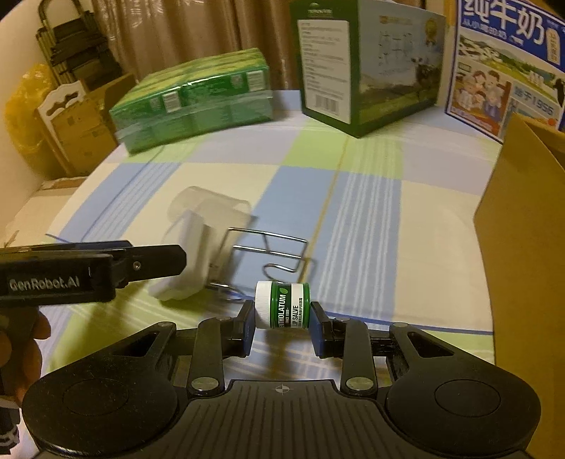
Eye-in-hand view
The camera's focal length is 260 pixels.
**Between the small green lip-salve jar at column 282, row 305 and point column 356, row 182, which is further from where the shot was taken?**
Point column 356, row 182

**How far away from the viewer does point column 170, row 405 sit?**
Approximately 4.7 cm

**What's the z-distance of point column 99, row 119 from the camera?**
Approximately 77.0 cm

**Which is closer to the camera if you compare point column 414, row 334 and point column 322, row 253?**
Point column 414, row 334

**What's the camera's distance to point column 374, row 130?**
Approximately 35.1 cm

